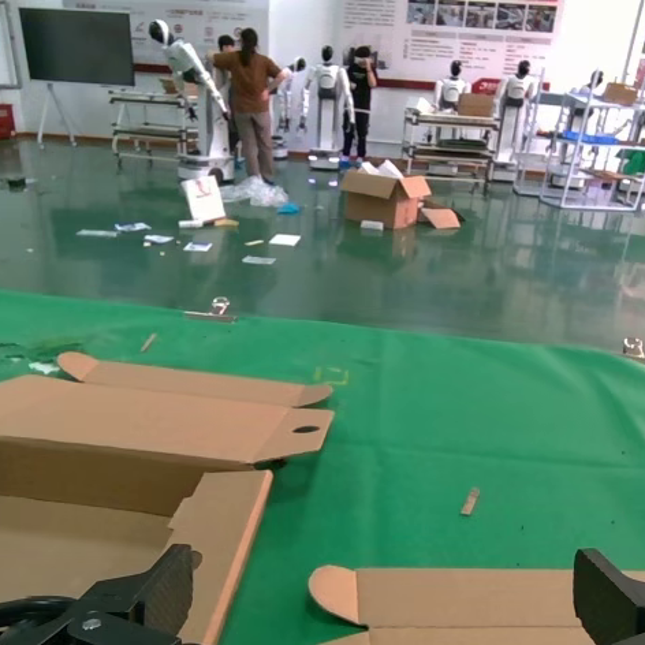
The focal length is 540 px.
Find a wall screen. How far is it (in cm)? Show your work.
Pixel: (79, 47)
Endpoints: (23, 43), (131, 49)
Size in the image = √((131 - 23)² + (49 - 43)²) = 108 px
Real size ≈ 112.3 cm
Distance from the camera = focal length × real size / size in the image = 540 × 112.3 / 108 = 561.5 cm
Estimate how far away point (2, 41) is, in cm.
536.4
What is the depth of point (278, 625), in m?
0.333
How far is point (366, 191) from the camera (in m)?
4.122
